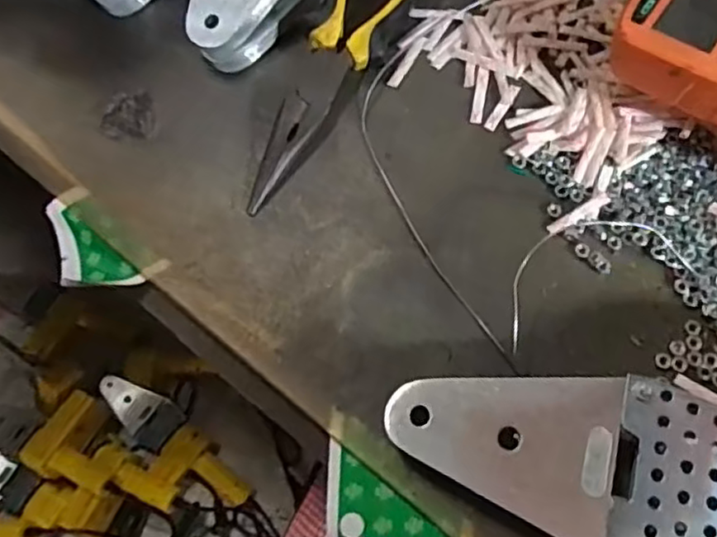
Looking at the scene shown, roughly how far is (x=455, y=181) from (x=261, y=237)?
99mm

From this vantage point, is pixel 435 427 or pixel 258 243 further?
pixel 258 243

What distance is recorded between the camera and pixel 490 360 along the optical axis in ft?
0.933

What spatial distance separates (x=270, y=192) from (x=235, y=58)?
83mm

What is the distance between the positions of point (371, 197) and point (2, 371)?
1011mm

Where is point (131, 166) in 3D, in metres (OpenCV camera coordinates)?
(-0.111, -0.053, 0.344)

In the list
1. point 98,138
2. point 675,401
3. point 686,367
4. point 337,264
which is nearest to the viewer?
point 675,401

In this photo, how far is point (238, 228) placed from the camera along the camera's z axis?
12.79 inches

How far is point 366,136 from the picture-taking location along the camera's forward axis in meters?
0.329

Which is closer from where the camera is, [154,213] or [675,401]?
[675,401]

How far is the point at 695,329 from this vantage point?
0.901 feet

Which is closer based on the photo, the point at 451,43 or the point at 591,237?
the point at 591,237

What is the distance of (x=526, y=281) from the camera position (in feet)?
0.964

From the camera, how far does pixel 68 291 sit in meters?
1.123

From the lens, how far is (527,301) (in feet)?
0.957

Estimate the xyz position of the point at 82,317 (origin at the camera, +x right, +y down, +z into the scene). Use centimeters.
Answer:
(-41.8, 7.1, 110.0)

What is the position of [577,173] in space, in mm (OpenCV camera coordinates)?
(109, -47, 302)

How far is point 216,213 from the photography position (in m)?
0.330

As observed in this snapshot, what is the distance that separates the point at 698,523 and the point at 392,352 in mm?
140

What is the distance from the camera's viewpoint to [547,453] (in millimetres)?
250

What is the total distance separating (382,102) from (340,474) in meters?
0.183

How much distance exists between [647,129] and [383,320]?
162 millimetres

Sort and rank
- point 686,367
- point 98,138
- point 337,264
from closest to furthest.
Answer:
point 686,367, point 337,264, point 98,138
